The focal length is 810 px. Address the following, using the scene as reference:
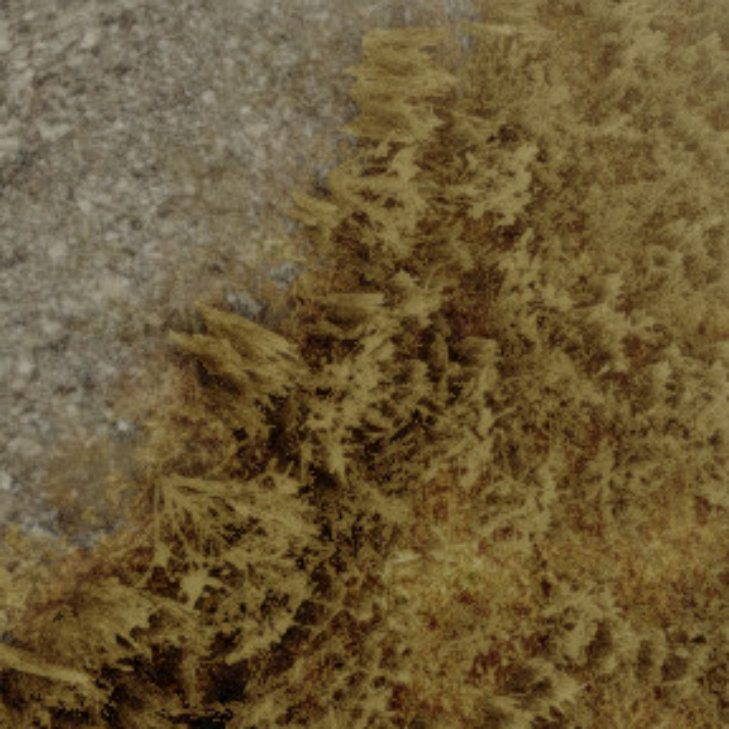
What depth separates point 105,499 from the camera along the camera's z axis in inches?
153

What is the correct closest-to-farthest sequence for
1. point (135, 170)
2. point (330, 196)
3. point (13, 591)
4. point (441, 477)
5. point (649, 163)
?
point (13, 591), point (135, 170), point (330, 196), point (441, 477), point (649, 163)

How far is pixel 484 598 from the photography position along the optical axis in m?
4.53

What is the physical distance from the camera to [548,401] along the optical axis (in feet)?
14.1

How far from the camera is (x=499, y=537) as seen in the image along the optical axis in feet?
15.1

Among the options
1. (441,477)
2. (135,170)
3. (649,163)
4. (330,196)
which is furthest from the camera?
(649,163)

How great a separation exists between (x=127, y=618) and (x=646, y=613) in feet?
8.84

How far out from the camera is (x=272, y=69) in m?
4.19

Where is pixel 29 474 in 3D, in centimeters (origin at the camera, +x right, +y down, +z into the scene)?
(-125, 37, 368)

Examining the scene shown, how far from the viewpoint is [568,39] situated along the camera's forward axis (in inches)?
211

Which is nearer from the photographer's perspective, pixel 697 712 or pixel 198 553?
pixel 198 553

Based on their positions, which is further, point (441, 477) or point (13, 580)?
point (441, 477)

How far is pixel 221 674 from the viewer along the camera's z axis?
4219 mm

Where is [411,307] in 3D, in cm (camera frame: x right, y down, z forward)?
(27, -32, 445)

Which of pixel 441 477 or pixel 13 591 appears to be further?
pixel 441 477

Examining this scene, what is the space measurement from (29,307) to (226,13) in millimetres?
1725

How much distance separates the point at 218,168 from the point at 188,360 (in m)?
0.91

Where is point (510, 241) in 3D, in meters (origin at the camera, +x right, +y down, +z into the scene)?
(0.91, -0.76, 4.96)

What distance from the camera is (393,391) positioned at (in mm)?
4273

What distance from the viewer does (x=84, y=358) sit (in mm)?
3774

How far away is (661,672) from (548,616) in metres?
1.04

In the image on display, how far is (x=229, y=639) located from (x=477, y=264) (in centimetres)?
227

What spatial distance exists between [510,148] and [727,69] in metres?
2.13
